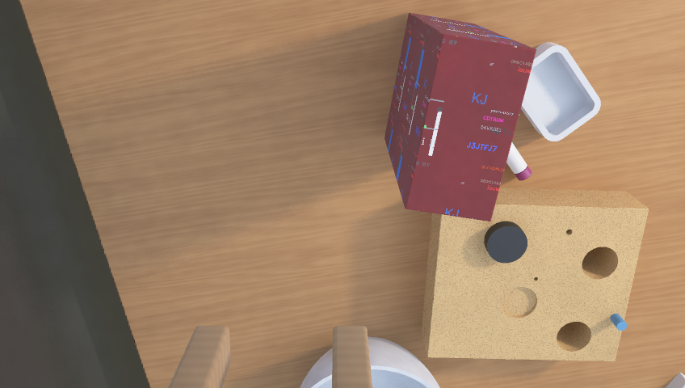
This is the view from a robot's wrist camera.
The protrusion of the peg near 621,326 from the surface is 1.6 centimeters.
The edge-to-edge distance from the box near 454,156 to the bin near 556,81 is 4.2 centimeters.
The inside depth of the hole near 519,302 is 0.5 centimeters.
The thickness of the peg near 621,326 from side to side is 1.1 centimeters.
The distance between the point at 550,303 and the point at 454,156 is 28.9 centimeters.
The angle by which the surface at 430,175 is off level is 0 deg.
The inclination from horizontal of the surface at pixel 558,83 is 0 deg.
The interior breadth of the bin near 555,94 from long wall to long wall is 5.0 centimeters.
